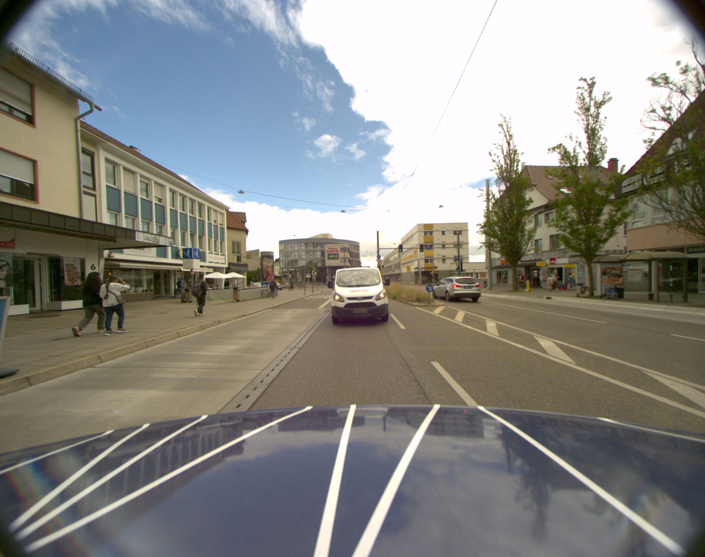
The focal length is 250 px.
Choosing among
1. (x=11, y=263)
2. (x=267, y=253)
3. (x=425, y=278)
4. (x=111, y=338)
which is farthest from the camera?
(x=425, y=278)

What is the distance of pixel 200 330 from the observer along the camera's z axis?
763cm

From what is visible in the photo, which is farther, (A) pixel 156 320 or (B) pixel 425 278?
(B) pixel 425 278

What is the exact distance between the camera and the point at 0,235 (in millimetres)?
8524

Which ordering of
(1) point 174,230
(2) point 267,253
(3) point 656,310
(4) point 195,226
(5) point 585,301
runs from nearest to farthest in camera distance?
1. (3) point 656,310
2. (5) point 585,301
3. (1) point 174,230
4. (4) point 195,226
5. (2) point 267,253

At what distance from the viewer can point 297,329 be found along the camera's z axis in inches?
333

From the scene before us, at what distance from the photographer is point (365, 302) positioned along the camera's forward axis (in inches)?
312

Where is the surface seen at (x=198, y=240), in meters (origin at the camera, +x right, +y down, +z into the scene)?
(-14.92, -3.87, 23.71)

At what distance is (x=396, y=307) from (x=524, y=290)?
836 inches

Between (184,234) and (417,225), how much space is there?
51756mm

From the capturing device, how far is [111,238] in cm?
1058

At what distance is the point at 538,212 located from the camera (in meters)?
28.7

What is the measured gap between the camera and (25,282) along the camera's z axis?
11.4 meters

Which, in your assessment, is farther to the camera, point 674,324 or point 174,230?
point 174,230

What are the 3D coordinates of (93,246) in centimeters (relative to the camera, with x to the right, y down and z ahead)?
(-1217, -163, 1158)

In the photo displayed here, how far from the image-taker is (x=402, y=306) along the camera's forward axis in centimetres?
1380

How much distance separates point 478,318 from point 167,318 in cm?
1226

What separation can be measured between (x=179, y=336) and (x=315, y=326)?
4.10m

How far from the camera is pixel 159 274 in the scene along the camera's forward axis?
24929 millimetres

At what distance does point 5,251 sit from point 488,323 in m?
16.8

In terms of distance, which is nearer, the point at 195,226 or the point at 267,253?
the point at 195,226

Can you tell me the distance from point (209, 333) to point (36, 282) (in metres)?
8.85

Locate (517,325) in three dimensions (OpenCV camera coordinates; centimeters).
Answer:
(521, 141, 790)
